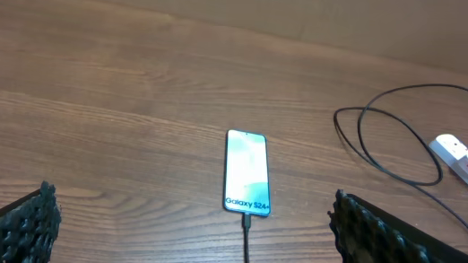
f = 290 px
- side shift to align with the phone @ (247, 195) (inches): right: 3
- remaining end effector advance to the phone @ (247, 195) (inches): 11
